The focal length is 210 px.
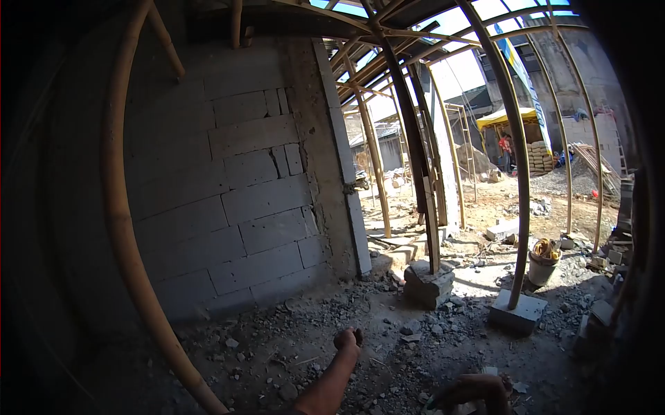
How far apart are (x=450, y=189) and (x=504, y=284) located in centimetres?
118.4

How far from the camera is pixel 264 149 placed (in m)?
1.196

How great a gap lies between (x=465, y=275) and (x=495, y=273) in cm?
26.5

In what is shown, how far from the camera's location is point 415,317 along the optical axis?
1.073m

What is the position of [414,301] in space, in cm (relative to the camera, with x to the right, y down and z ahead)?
(56.0, 52.1, 116.0)

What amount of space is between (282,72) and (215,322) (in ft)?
5.702

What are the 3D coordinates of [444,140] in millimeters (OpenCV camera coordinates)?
(1275, -812, 1875)

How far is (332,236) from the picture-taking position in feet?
4.654

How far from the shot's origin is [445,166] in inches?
73.13

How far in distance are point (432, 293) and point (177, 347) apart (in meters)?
1.256

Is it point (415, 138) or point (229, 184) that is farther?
point (229, 184)

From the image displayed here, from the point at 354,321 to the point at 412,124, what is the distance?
3.957ft

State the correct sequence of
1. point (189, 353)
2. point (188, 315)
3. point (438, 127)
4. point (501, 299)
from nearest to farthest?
point (501, 299)
point (189, 353)
point (188, 315)
point (438, 127)

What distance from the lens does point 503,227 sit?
168.7 centimetres

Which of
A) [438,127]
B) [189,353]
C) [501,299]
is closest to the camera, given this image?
[501,299]

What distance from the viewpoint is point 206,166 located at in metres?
1.078

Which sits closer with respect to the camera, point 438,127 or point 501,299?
point 501,299

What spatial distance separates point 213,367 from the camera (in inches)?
33.22

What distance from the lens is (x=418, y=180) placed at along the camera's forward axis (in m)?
1.088

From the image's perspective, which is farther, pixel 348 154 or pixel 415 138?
pixel 348 154

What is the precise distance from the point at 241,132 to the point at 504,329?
6.201 feet

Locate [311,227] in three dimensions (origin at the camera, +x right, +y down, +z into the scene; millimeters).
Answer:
(-77, 62, 1364)

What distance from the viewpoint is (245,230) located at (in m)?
1.199
